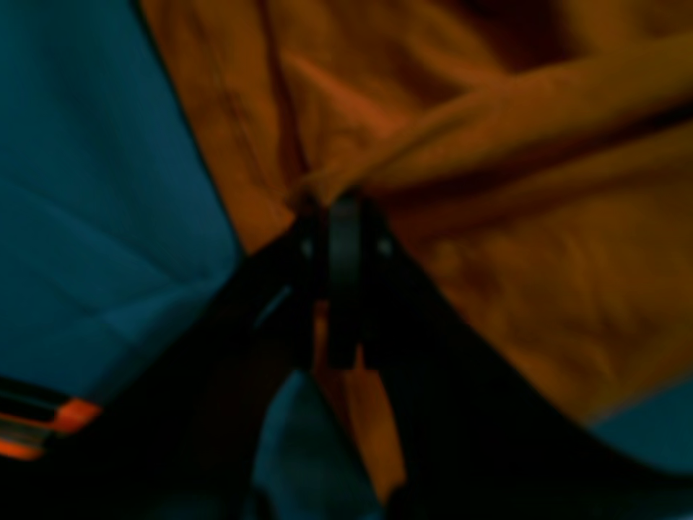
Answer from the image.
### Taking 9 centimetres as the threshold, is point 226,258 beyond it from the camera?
Yep.

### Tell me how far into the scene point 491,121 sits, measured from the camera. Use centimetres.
12.9

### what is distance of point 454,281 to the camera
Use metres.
0.150

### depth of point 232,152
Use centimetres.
15.9

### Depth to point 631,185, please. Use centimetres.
14.7

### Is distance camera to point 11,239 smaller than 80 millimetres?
Nope.

